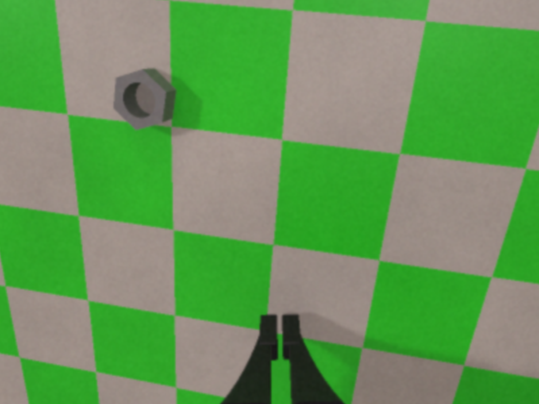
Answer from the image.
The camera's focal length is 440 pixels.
In the gripper's camera frame, the direction toward the nut is up.
Compared with the fingertips, the nut sits off to the side by 1.8in to the left.
With the gripper as reference, the point at (53, 399) sits to the left.
In tool coordinates, the vertical delta from the gripper's pointing axis to the point at (53, 399) is 2.4in down.
To be level with the nut, the gripper must still advance 0.7in.
